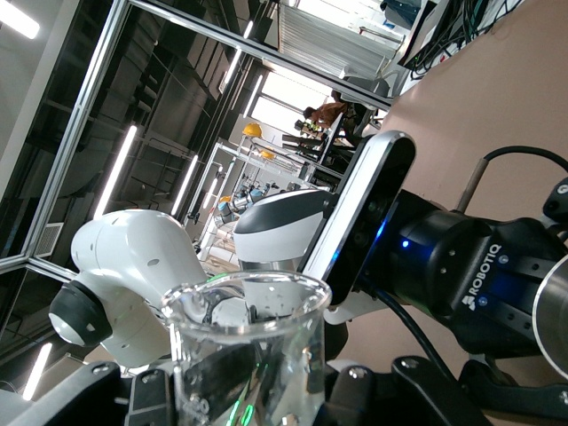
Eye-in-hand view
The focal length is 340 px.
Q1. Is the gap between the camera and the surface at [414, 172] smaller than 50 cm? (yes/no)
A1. No

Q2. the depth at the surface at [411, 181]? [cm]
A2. Somewhere near 83.0 cm.

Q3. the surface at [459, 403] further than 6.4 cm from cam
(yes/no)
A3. Yes

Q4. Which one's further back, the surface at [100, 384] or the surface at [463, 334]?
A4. The surface at [463, 334], I'd say.

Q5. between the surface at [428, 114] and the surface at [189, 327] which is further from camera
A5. I think the surface at [428, 114].

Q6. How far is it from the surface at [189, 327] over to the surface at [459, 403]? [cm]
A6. Approximately 7.2 cm.

